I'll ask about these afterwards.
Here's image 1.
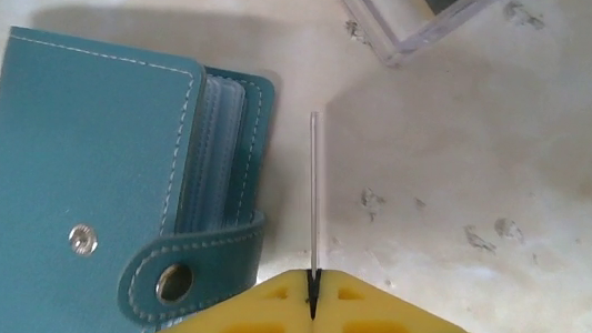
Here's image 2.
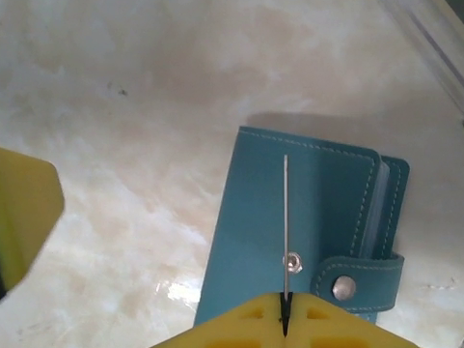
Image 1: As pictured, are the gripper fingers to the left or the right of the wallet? right
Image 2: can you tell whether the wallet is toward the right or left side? right
